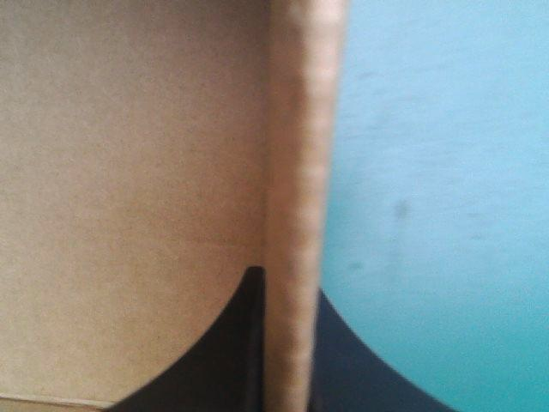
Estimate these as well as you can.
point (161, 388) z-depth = 6.5 cm
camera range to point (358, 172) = 22.6 cm
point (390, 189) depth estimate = 22.7 cm
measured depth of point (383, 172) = 22.6 cm
